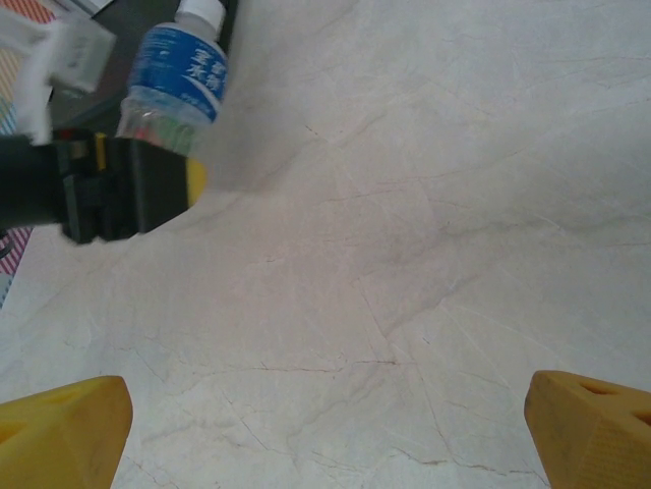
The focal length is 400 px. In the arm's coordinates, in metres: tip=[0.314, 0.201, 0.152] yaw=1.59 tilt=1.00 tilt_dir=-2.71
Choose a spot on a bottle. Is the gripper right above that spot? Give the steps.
Bottle: at (177, 80)
Spot straight below the gripper: (474, 410)
Gap right in the picture: about -0.142 m
Gap up in the picture: about 0.214 m
Picture right, in the arm's axes = (cos(yaw), sin(yaw)) = (cos(1.59), sin(1.59)) = (-0.019, 1.000)
Picture up, in the arm's axes = (-sin(yaw), cos(yaw)) = (-1.000, -0.019)
Move = gap right * picture right + gap up * picture up = -0.142 * (-0.019, 1.000) + 0.214 * (-1.000, -0.019) = (-0.211, -0.146) m
New position = tip + move = (0.314, 0.201) + (-0.211, -0.146) = (0.103, 0.055) m
Distance to move = sqrt((-0.211)^2 + (-0.146)^2) = 0.257 m
Lined up (within 0.02 m)? 0.257 >= 0.02, so no
